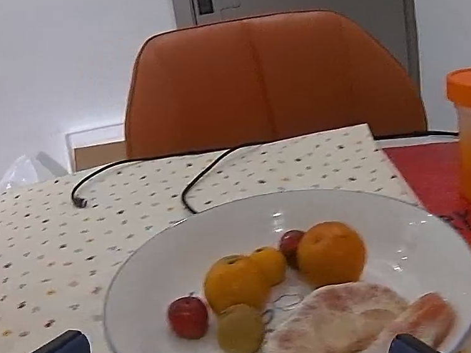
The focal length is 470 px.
Suppose the white plate at 443,243 gets nudged to the left in the picture; would it end up more centred? Yes
In photo terms, if a rope tied to the white plate at 443,243 is pulled leftwards, does the white plate at 443,243 move toward the centre or away from the centre? Toward the centre
